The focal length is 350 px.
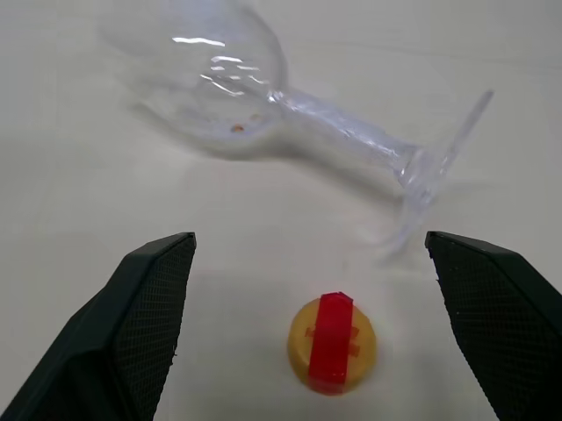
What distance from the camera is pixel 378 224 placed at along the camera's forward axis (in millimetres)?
148

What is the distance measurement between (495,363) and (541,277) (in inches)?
0.80

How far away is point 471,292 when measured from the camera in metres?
0.079

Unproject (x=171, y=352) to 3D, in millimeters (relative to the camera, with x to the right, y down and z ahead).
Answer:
(-24, 34, 81)

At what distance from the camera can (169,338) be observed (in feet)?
0.262

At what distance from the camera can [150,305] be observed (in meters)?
0.069

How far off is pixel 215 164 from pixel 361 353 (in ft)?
0.347

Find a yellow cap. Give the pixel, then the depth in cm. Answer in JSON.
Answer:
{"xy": [333, 343], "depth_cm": 10.5}

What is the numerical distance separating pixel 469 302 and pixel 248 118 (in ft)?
0.408

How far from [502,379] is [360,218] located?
0.087m

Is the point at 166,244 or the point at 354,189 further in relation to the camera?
the point at 354,189

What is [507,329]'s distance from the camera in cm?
6.8

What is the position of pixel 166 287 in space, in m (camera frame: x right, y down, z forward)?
(-0.024, 0.018, 0.078)

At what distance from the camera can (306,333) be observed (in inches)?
4.22

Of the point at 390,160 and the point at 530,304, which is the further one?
the point at 390,160

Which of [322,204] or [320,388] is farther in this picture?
[322,204]

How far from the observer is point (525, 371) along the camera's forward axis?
0.063 meters

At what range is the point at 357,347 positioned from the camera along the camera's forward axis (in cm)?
10.5
